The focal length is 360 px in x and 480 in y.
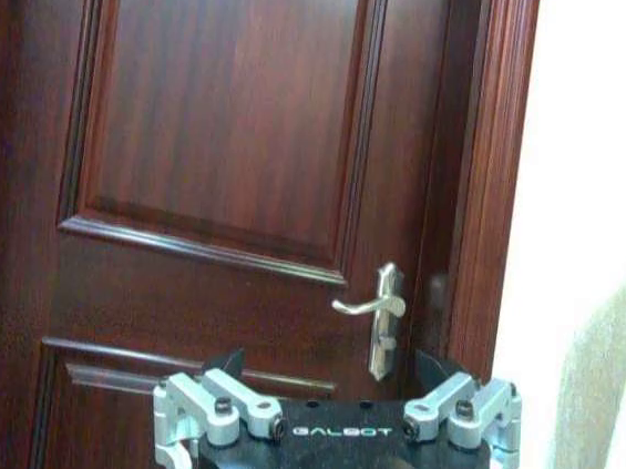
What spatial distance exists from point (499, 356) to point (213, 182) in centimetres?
45.9

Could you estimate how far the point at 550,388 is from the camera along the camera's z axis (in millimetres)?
526

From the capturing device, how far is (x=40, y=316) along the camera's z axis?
497mm

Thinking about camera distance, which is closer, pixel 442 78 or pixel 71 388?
pixel 71 388

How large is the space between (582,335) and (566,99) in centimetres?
26.5

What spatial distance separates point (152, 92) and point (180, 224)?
0.149 metres

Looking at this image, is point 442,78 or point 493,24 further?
point 442,78

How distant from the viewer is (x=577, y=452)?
533 mm

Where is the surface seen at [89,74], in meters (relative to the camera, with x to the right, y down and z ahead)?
(-0.315, -0.169, 0.508)

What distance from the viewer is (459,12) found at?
566 millimetres

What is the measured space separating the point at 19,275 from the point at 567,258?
0.783 m

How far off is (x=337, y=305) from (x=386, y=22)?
34.7cm

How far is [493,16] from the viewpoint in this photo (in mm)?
503

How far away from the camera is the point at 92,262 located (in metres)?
0.507

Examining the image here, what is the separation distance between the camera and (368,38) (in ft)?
1.892

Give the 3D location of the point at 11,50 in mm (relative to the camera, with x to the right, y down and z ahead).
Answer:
(-404, -185, 484)

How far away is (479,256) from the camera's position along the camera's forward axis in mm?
491

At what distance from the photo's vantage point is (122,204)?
20.44 inches

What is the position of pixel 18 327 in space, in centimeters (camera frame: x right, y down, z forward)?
(-40.5, 9.6, 49.2)

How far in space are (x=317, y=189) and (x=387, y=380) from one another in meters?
0.255
